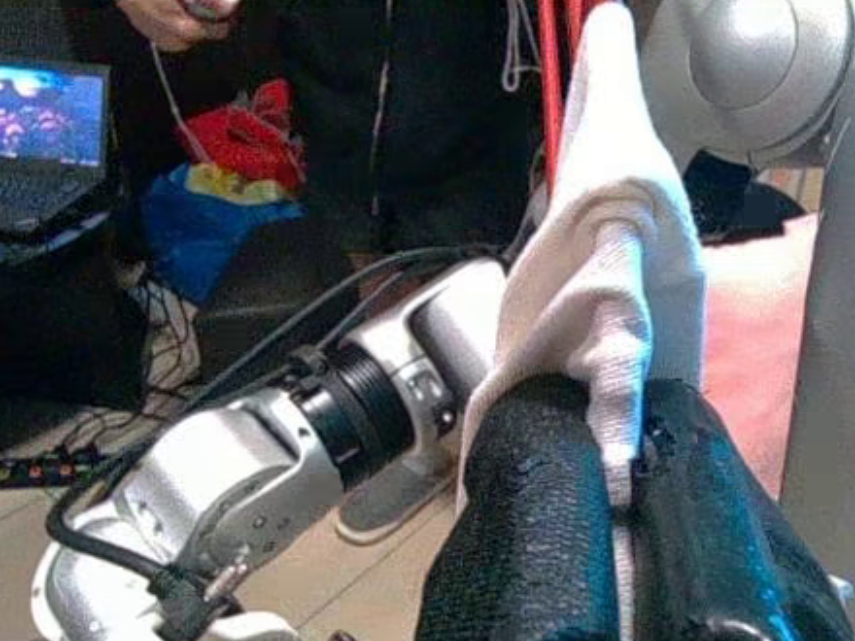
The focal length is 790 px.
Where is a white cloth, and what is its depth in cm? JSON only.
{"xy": [601, 309], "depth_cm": 7.6}
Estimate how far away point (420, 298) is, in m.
0.369
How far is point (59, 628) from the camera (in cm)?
30.7
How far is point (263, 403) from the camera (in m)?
0.348
